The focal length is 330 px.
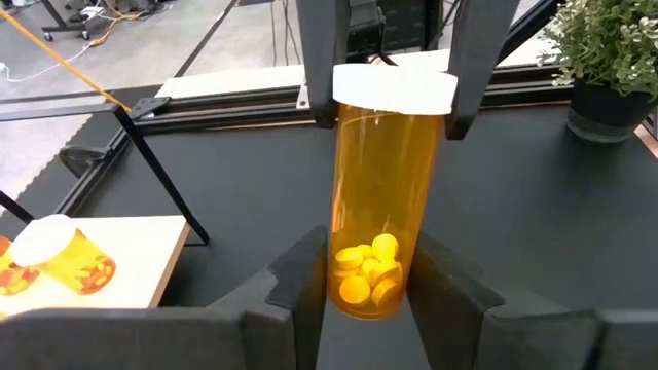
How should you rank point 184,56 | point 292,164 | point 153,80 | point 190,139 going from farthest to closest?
point 184,56 → point 153,80 → point 190,139 → point 292,164

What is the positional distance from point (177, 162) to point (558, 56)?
1.613 feet

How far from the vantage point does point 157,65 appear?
2819 mm

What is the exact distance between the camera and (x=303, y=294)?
69mm

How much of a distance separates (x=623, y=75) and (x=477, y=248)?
0.20 meters

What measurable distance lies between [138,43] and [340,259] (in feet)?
12.96

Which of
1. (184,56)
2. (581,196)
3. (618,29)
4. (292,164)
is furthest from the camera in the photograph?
(184,56)

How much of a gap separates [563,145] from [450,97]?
0.41 m

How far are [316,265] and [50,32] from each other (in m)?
5.11

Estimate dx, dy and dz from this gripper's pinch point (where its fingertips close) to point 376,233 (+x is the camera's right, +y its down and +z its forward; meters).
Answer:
(0.001, -0.008, -0.026)

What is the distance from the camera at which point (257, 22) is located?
3.13 metres

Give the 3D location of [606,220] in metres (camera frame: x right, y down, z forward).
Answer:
(0.270, 0.032, 0.325)

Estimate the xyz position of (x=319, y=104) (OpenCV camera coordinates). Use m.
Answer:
(-0.003, -0.020, 0.081)

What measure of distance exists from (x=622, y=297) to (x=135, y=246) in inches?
17.55

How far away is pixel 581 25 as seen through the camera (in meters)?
0.31

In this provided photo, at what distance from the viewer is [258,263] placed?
13.87 inches

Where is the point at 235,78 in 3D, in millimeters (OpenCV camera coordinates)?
(-180, -207, 625)

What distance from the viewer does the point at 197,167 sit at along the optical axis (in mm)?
471

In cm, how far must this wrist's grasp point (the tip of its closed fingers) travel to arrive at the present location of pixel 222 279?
27.7

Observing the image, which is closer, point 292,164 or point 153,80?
point 292,164

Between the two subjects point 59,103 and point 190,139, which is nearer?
point 190,139

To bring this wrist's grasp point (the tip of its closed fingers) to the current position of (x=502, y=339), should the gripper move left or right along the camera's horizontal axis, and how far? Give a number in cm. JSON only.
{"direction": "right", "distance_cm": 1.6}

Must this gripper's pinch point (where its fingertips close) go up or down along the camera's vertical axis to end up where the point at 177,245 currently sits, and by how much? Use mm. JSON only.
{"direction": "down", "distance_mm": 37}

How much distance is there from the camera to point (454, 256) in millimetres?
82

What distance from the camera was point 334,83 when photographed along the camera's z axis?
78 millimetres

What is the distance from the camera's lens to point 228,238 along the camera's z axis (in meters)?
0.38

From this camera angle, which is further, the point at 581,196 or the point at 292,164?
the point at 292,164
